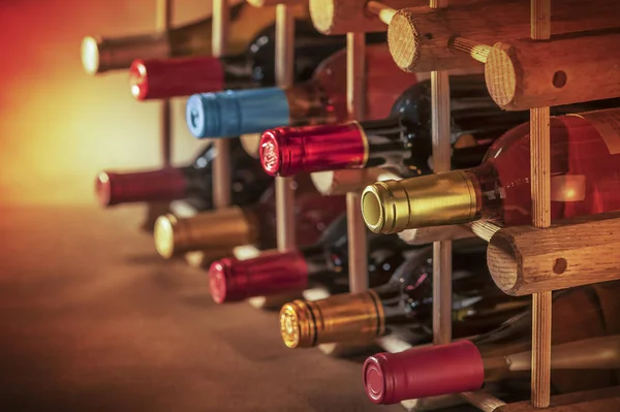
[INFO] d(the red foil bottle cap seen at (x=423, y=373), the gold foil bottle cap seen at (x=420, y=202)): 89 millimetres.
[INFO] estimated depth of the gold foil bottle cap seen at (x=420, y=202): 873 millimetres.
[INFO] the red foil bottle cap seen at (x=423, y=373) depth from viewpoint: 884 millimetres.
